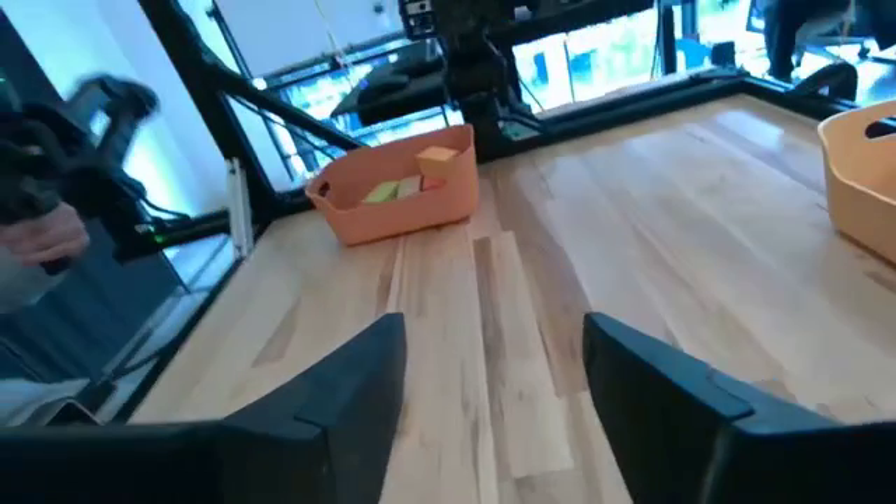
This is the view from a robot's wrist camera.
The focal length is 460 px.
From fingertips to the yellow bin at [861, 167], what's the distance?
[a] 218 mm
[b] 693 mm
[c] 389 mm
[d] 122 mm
c
